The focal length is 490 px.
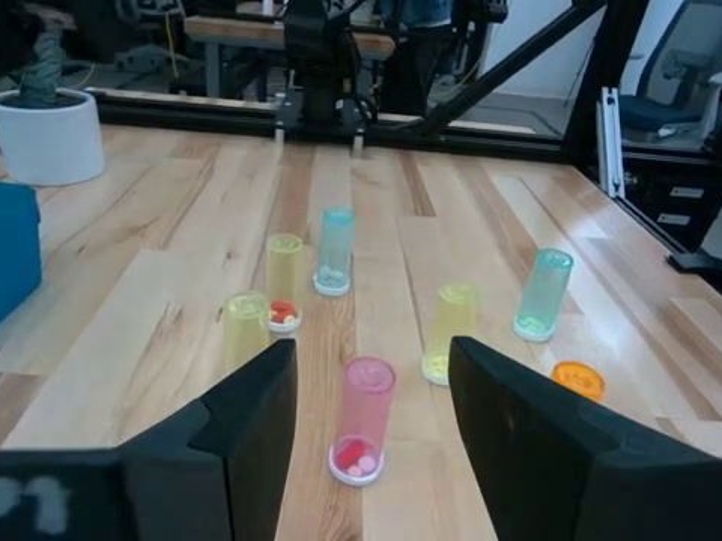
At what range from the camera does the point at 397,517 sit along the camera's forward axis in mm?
219

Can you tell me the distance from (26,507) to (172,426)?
0.032 metres

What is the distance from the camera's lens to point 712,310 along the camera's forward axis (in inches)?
16.09

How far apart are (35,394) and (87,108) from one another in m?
0.328

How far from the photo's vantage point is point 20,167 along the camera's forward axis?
0.453 meters

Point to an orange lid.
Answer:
[578,380]

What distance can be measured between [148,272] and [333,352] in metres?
0.159

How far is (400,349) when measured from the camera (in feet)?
1.049

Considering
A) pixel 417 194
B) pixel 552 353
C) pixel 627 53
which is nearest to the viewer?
pixel 552 353

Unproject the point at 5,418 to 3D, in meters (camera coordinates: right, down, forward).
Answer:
(-0.179, 0.075, 0.233)

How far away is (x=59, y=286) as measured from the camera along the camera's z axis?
330 millimetres

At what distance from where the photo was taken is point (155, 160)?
0.549 metres

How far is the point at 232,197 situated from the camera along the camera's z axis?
489 mm

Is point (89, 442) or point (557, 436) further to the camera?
point (89, 442)

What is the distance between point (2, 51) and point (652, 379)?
45.0cm

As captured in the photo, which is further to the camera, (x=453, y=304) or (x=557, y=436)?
(x=453, y=304)

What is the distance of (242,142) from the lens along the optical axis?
2.092 ft

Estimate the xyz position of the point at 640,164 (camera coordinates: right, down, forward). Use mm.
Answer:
(392, -149, 706)
